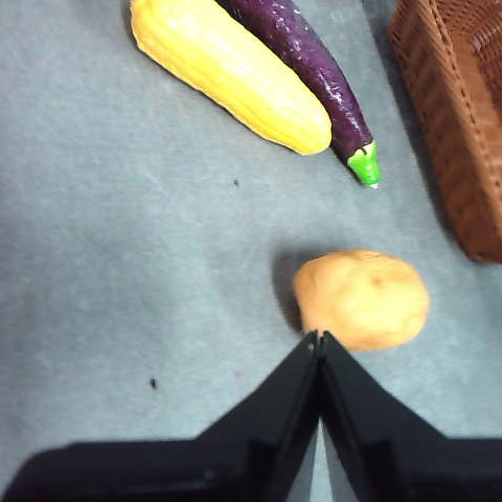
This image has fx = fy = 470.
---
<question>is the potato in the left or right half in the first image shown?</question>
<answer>right</answer>
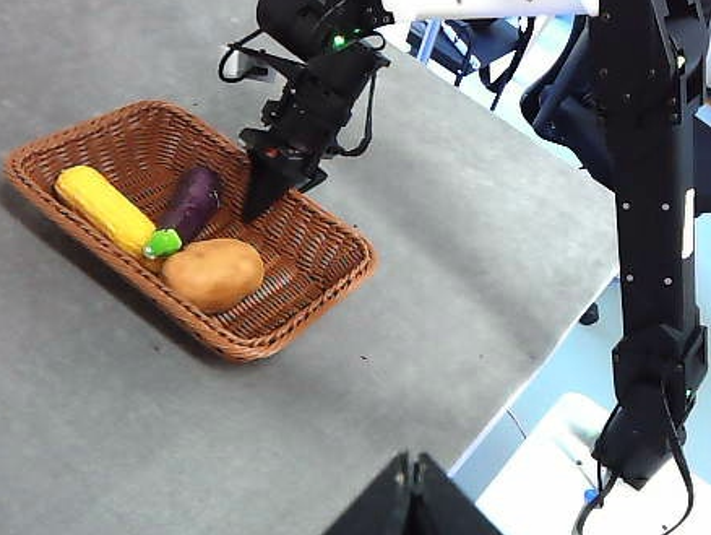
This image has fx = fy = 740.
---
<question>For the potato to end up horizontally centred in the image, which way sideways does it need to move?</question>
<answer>right</answer>
